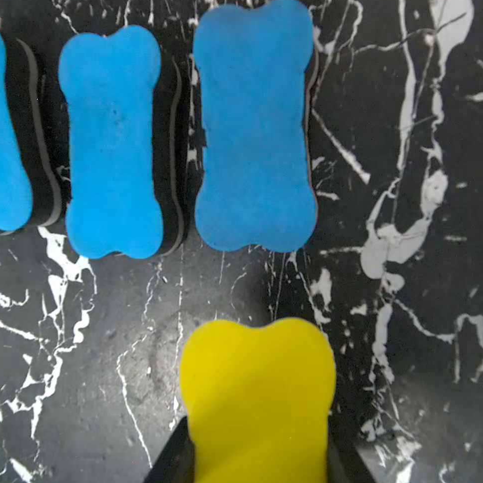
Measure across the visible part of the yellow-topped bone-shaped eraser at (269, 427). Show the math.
Real span ≈ 3.5 cm
Opposite edges: (189, 427), (327, 427)
Apparent span = 327 - 189 = 138 px
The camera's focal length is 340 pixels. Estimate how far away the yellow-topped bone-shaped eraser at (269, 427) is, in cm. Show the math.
Depth = focal length · real span / apparent span = 340 · 3.5 / 138 = 8.6 cm
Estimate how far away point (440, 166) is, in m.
0.115
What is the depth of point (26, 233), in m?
0.143
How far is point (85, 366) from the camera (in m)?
0.141
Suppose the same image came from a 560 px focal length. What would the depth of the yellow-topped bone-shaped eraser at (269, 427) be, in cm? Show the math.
Depth = focal length · real span / apparent span = 560 · 3.5 / 138 = 14.2 cm
